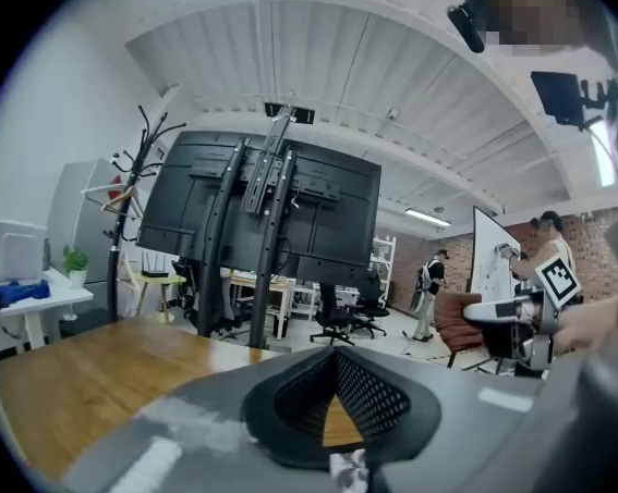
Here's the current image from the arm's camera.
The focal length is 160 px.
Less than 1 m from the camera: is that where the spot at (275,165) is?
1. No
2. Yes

2

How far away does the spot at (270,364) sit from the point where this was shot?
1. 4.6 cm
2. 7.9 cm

2

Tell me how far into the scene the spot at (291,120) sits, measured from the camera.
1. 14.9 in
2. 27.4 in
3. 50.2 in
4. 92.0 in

2

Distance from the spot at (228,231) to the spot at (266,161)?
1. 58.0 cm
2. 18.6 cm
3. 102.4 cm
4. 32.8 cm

4

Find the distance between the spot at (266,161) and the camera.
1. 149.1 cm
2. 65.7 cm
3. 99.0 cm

2

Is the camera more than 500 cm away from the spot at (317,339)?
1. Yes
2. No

2

